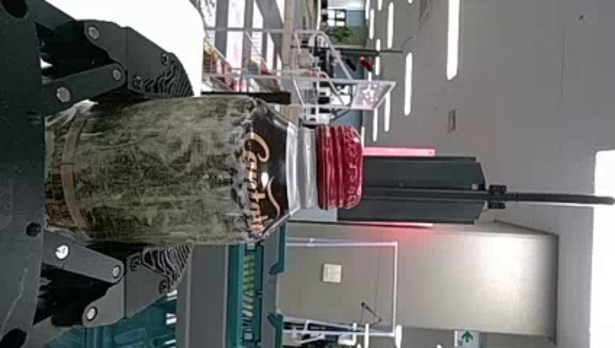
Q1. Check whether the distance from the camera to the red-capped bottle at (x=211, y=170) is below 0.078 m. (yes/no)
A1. No.

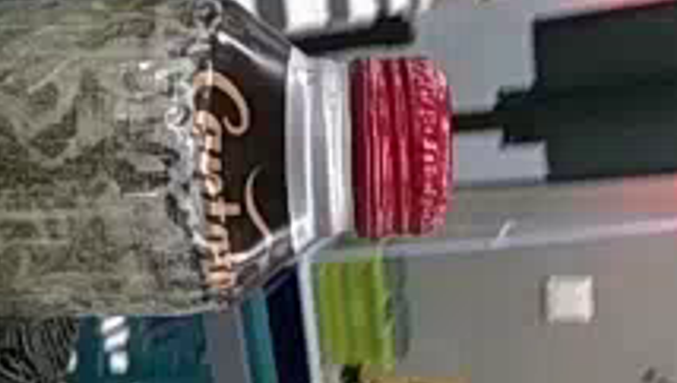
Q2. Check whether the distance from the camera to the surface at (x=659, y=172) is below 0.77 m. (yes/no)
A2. No.

